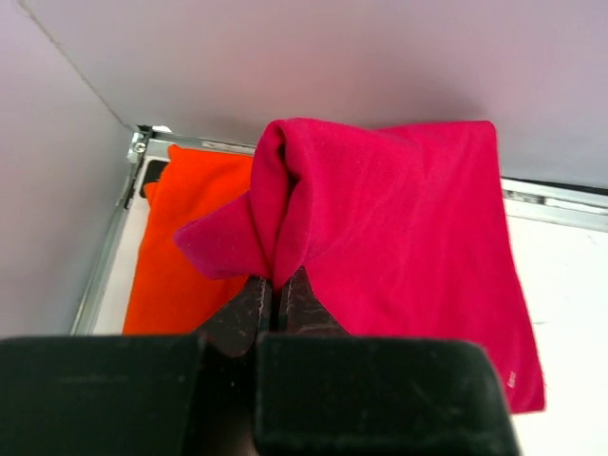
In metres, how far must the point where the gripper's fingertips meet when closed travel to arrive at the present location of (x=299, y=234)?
0.036

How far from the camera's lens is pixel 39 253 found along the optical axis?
0.865ft

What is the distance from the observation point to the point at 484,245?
0.248 metres

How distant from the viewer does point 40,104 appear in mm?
239

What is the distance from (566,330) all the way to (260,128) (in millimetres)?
283

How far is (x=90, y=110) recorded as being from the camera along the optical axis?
28.8 centimetres

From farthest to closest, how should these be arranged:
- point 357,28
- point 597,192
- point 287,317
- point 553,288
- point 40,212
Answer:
point 597,192, point 553,288, point 40,212, point 357,28, point 287,317

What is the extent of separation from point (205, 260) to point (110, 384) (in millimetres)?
94

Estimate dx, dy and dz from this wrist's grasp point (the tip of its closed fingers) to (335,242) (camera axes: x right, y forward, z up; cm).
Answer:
(2.1, 0.4, 1.2)

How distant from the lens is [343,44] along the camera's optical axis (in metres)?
0.211

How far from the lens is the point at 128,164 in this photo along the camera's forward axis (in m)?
0.347

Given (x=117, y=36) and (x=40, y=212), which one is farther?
(x=40, y=212)

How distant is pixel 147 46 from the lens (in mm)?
234

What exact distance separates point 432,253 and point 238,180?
0.478 ft

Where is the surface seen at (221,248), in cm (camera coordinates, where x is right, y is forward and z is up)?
(-2.4, 12.1, -0.5)

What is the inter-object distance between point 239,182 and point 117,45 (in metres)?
0.118

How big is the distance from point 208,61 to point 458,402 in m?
0.253

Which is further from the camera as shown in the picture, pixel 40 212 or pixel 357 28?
pixel 40 212

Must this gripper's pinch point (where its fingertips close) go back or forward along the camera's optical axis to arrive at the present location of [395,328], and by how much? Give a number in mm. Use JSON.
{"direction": "forward", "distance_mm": 64}

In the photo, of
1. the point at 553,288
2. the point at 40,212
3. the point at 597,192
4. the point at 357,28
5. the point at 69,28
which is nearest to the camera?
the point at 357,28

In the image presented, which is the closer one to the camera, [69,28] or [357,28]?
[357,28]

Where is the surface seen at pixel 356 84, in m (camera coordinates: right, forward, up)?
(0.039, 0.242, 0.096)

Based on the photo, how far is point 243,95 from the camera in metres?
0.269

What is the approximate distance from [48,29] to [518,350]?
359mm

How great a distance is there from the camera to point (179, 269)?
0.846ft

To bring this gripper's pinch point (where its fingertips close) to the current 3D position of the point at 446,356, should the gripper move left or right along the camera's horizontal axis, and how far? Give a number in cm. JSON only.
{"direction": "right", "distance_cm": 1.9}

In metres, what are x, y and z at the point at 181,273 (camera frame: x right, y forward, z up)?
(-0.079, 0.257, -0.029)
